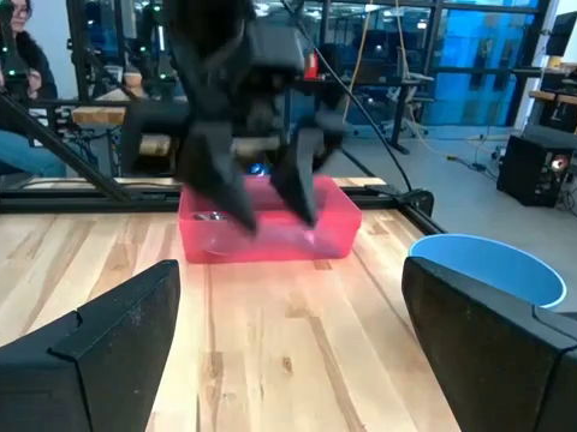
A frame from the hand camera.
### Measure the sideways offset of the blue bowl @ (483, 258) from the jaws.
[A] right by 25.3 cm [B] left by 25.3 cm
A

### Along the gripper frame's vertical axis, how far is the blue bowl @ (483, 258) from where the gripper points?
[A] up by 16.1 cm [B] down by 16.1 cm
B

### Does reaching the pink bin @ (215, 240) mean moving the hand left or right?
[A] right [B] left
B

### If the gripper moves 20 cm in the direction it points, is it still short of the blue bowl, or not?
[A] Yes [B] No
A

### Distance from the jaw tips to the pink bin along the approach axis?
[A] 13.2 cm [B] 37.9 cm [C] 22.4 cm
B

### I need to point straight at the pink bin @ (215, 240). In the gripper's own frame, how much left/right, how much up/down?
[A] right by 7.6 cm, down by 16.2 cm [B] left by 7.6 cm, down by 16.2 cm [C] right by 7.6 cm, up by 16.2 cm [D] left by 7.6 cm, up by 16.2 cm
B

